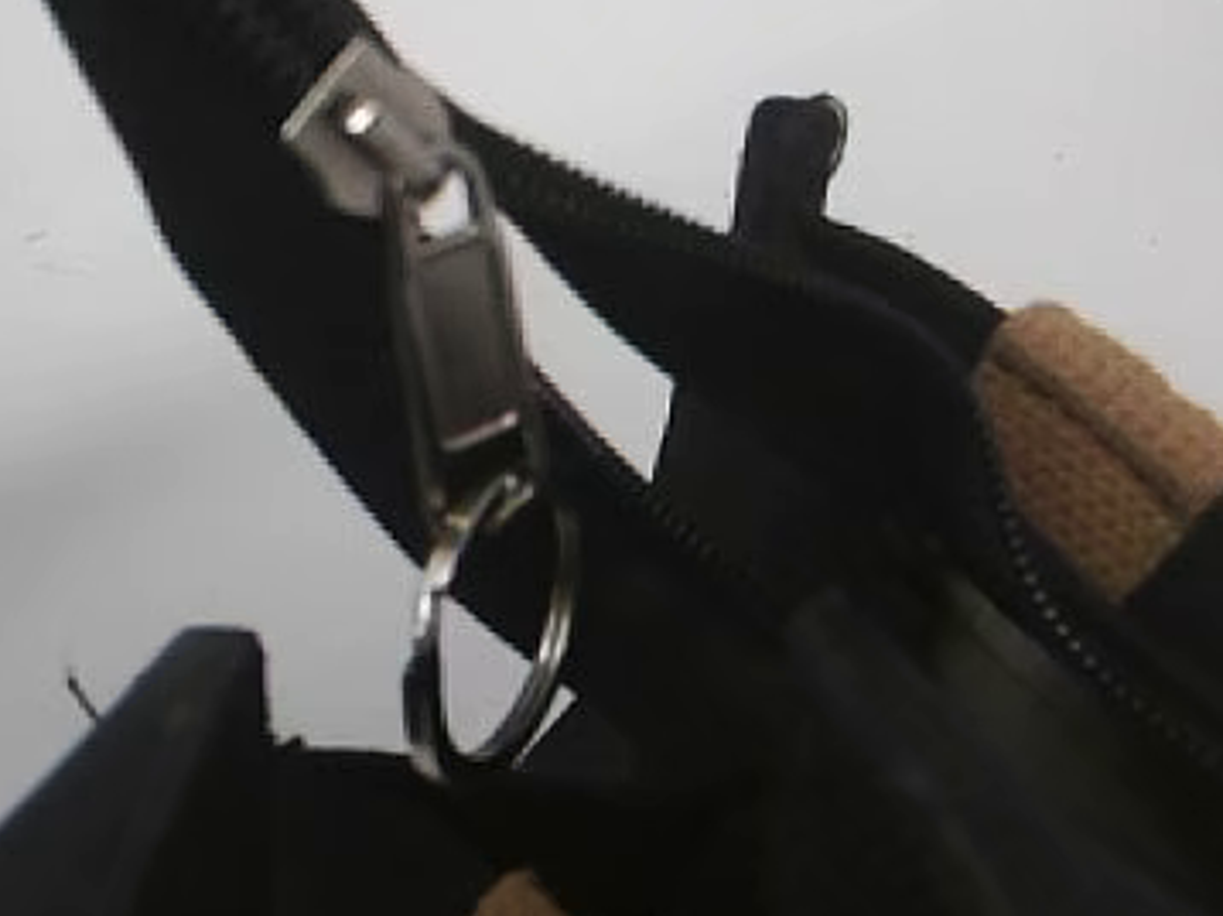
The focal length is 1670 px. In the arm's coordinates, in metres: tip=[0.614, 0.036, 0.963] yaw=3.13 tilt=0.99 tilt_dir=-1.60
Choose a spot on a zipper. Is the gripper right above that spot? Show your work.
Zipper: pixel (456, 333)
Spot straight below the gripper: (513, 866)
Gap right in the picture ≈ -0.005 m
Gap up in the picture ≈ 0.025 m
Picture right, in the arm's axes = (cos(yaw), sin(yaw)) = (cos(3.13), sin(3.13)) = (-1.000, 0.012)
Picture up, in the arm's axes = (-sin(yaw), cos(yaw)) = (-0.012, -1.000)
Move = gap right × picture right + gap up × picture up = -0.005 × (-1.000, 0.012) + 0.025 × (-0.012, -1.000) = (0.005, -0.025) m
New position = tip + move = (0.614, 0.036) + (0.005, -0.025) = (0.619, 0.011) m
Distance to move = √(0.005² + (-0.025)²) = 0.025 m
Lined up (within 0.02 m)? 0.025 ≥ 0.02, so no
